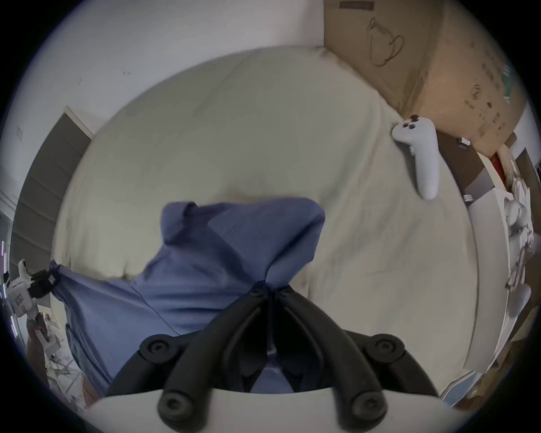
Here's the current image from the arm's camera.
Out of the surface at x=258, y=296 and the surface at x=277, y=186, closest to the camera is the surface at x=258, y=296.
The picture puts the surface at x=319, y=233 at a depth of 131 millimeters.
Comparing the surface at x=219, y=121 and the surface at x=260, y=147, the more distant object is the surface at x=219, y=121.
